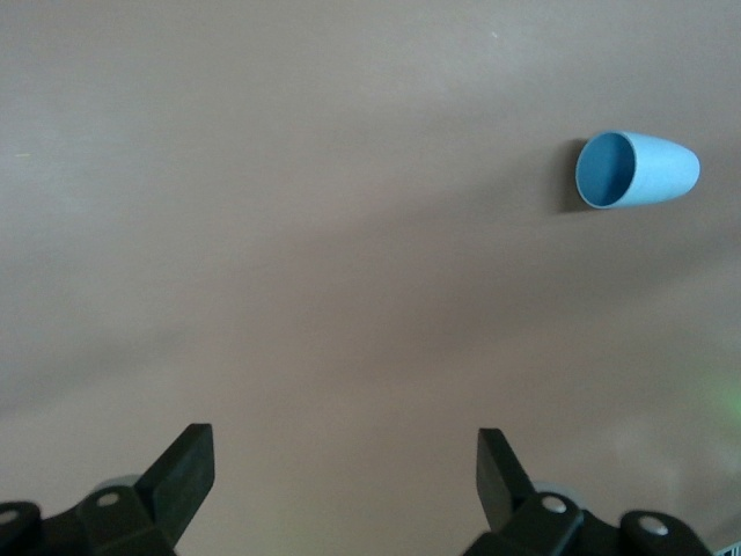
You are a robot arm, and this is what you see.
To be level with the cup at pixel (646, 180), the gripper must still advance 28 centimetres.
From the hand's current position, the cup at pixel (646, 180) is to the right.
